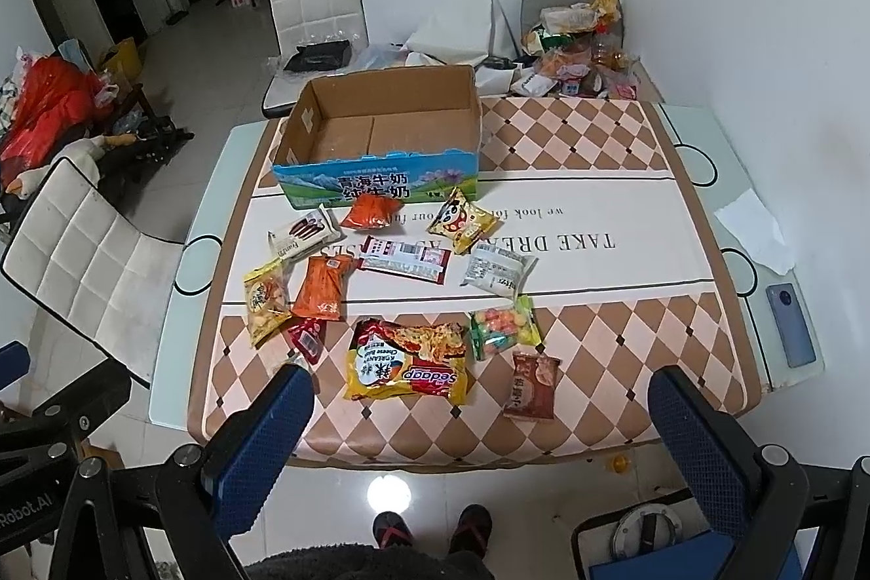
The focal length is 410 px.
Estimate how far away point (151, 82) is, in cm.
222.5
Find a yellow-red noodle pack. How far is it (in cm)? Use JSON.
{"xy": [407, 362], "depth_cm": 47.8}
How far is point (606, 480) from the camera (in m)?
1.009
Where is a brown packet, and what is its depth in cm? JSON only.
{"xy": [532, 385], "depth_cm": 49.0}
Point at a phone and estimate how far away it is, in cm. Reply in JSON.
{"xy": [791, 326], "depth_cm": 52.6}
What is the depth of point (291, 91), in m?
1.297
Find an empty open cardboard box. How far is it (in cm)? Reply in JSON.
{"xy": [380, 132], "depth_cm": 73.9}
